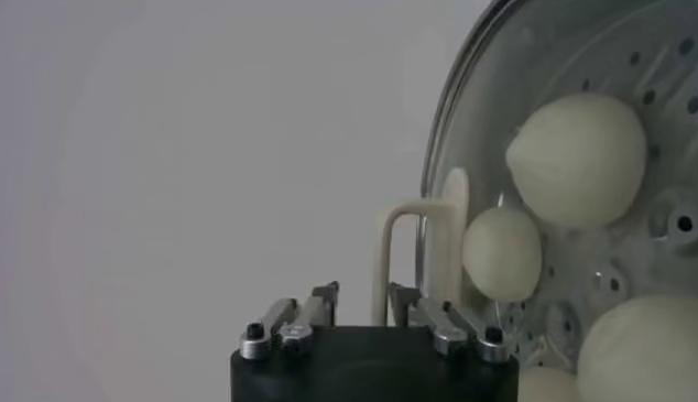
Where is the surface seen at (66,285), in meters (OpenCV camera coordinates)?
(-0.385, 0.115, 0.489)

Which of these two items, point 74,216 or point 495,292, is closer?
point 495,292

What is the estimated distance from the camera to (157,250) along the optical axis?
1.584ft

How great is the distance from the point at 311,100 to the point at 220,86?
11.4 centimetres

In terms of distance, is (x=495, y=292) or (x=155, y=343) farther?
(x=155, y=343)

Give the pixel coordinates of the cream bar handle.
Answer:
[384, 257]

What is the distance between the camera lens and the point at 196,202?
474mm

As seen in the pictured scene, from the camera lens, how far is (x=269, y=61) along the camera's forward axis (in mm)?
443

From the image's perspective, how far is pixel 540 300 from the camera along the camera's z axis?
0.26 metres

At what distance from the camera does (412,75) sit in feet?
1.48

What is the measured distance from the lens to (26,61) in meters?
0.44

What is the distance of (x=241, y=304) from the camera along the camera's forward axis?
492mm

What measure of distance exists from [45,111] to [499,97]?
522 millimetres

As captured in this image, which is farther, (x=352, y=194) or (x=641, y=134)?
(x=352, y=194)

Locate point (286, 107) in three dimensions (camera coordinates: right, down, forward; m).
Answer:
(-0.078, -0.117, 0.455)

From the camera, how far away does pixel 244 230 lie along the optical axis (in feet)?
1.57

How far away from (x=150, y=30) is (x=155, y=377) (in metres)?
0.46

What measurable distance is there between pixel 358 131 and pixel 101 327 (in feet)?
1.45
